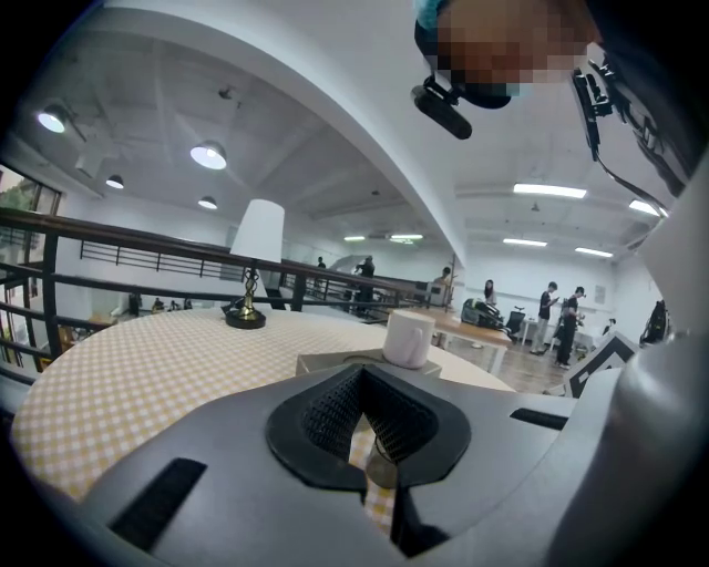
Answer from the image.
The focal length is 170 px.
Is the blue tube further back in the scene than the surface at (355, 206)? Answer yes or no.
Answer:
I don't see the blue tube anywhere in the frame.
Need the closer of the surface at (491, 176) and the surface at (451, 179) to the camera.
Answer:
That's the surface at (491, 176).
